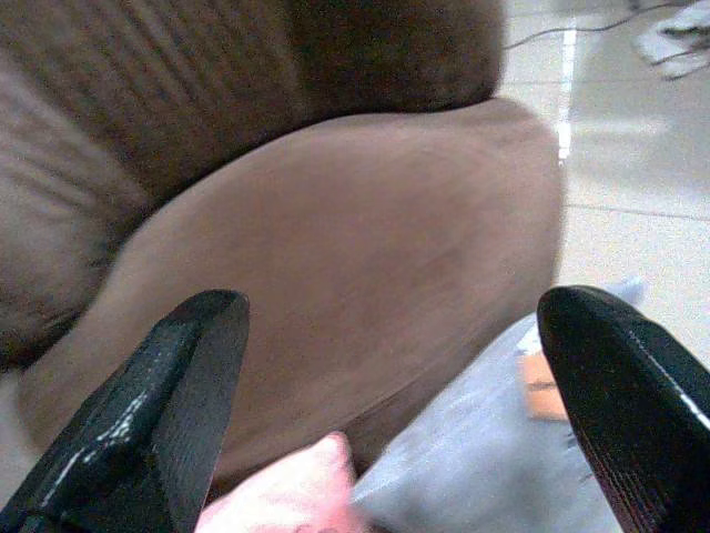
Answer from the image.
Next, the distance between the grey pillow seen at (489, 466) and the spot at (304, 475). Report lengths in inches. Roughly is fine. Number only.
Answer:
6
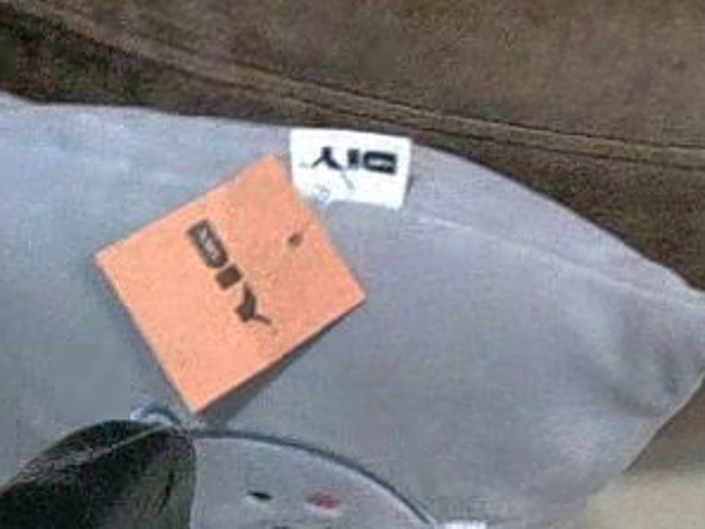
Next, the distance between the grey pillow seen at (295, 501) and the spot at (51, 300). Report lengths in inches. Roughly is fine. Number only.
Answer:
3
